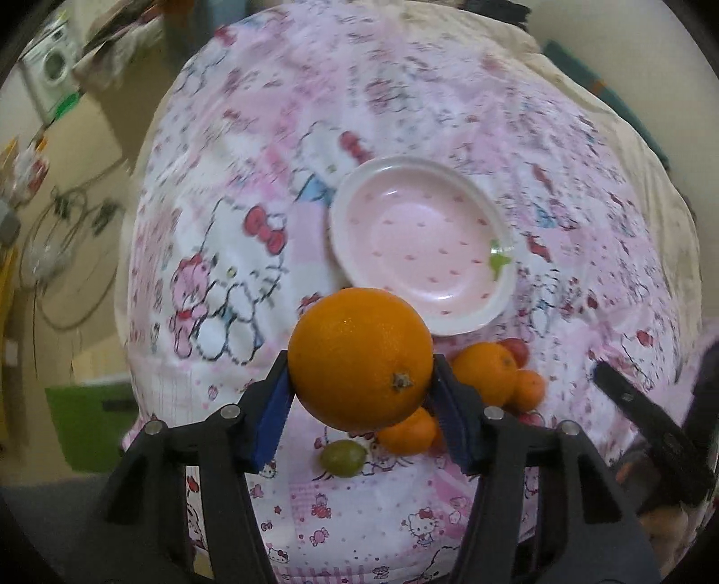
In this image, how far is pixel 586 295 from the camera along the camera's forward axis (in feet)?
0.994

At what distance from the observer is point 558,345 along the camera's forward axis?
26.6cm

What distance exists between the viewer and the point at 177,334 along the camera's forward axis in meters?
0.178

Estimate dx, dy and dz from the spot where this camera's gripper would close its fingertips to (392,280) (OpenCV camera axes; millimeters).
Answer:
(29, -42, 125)

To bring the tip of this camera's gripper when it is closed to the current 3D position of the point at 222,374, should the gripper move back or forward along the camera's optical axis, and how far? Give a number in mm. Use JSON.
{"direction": "forward", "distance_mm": 48}

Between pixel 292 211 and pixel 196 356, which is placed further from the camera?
pixel 292 211

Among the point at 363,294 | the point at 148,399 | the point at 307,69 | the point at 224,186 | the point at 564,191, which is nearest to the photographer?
the point at 363,294

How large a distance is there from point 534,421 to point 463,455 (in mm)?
229

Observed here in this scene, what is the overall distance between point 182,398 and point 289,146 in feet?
0.845

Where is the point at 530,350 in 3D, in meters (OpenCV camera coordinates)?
(0.184, 0.068, 0.255)

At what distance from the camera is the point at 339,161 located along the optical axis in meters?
0.283

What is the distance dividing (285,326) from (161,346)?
0.107 meters

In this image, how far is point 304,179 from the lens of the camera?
0.250 m

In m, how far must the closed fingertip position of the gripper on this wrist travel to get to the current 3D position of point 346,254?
0.119

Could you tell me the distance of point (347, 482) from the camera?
175 mm

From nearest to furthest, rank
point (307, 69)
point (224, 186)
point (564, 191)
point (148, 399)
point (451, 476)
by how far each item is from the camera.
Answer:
point (148, 399)
point (451, 476)
point (224, 186)
point (307, 69)
point (564, 191)

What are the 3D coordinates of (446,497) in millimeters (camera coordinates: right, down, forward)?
(72, 176, 176)

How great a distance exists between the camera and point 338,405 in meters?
0.091

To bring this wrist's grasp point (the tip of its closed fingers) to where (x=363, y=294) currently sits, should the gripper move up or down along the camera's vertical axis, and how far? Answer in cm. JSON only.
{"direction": "up", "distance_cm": 3.2}

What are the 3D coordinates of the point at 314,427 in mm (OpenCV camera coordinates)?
(-35, 105, 187)

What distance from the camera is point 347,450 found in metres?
0.170

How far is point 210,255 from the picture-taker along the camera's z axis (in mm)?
202

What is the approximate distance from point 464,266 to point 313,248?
15.9 centimetres

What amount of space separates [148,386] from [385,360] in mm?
210

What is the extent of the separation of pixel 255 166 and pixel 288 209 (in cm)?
6.0

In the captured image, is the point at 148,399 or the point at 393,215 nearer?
the point at 148,399

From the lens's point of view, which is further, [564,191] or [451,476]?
[564,191]
